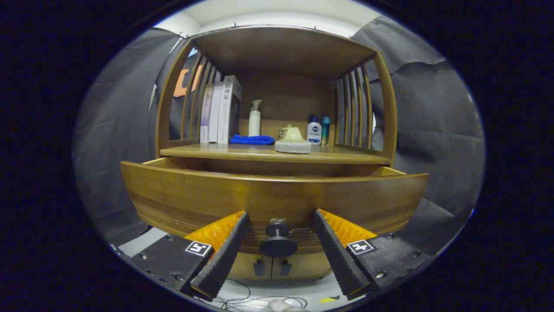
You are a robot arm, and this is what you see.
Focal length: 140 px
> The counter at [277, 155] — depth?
23.4 cm
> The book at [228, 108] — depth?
39.2 cm
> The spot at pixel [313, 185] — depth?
13.9 cm
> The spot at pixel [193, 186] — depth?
13.4 cm
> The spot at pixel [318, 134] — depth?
53.6 cm
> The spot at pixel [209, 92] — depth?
37.3 cm
